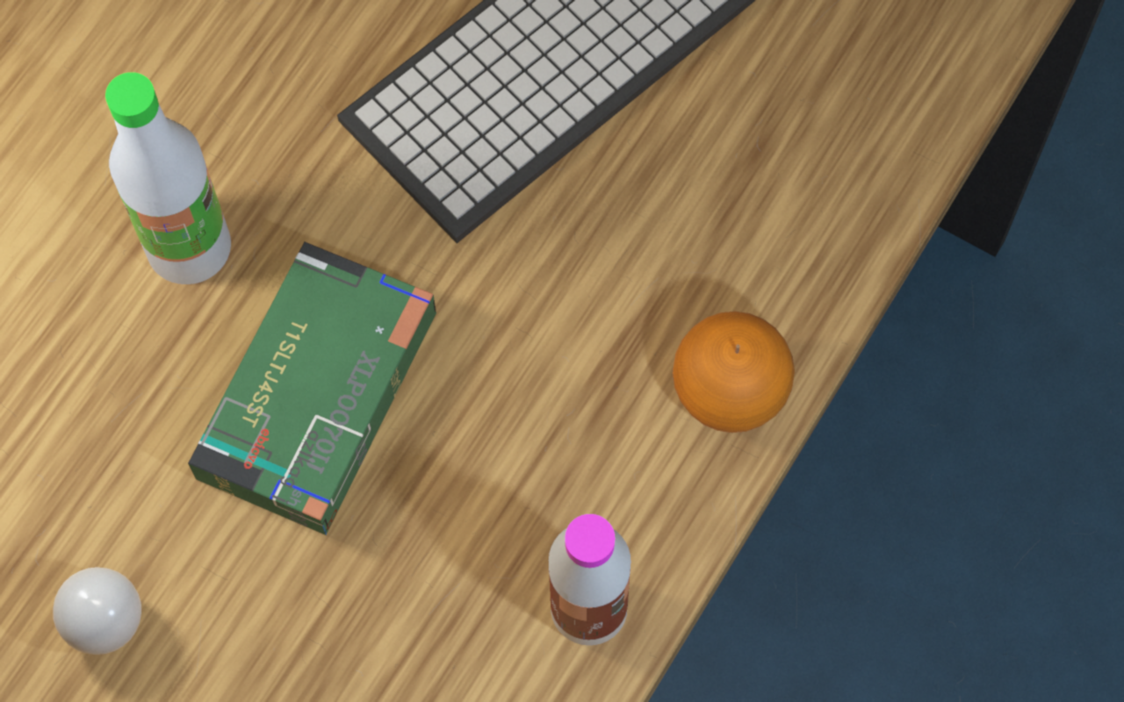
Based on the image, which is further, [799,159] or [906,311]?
[906,311]

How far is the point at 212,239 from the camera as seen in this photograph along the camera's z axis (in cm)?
160.7

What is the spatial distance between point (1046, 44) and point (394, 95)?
47.8 centimetres

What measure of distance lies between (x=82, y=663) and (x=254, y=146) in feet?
1.279

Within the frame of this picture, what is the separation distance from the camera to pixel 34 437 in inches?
63.29

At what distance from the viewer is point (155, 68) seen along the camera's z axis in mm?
1709

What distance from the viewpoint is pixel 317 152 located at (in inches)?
66.29

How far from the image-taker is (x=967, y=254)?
2.321 metres

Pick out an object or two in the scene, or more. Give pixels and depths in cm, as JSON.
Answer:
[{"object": "ball", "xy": [97, 611], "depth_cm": 150.6}, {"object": "bottle", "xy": [589, 581], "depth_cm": 143.2}]

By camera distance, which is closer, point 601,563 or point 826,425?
point 601,563

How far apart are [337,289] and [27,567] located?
279 millimetres

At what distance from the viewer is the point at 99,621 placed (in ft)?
4.942

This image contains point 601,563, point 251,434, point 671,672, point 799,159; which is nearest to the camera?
point 601,563

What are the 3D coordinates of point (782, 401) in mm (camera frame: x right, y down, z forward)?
(147, 34, 1564)

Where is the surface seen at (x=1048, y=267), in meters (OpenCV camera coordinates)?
(0.479, -0.083, 2.315)

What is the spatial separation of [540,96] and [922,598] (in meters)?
0.749

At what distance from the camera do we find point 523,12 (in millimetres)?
1704

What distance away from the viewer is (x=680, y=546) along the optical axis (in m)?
1.576
